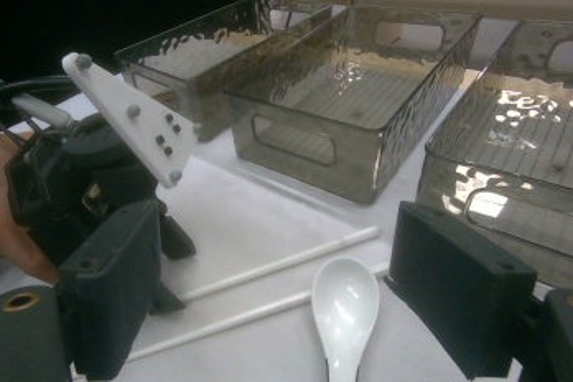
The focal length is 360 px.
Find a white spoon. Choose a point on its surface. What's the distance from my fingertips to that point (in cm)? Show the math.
Where the fingertips would meet: pixel (271, 218), depth ~ 11.2 cm
White spoon: pixel (344, 288), depth ~ 23.6 cm
Ahead = object depth - fingertip depth = 23.6 - 11.2 = 12.4 cm
Right of the fingertips ~ 5.8 cm
Down from the fingertips ~ 5.4 cm
Straight-line distance = sqrt(ahead**2 + right**2 + down**2) = sqrt(12.4**2 + 5.8**2 + 5.4**2) = 14.7 cm
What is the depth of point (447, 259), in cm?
8.0
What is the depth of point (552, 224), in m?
0.259
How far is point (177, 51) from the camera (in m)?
0.502
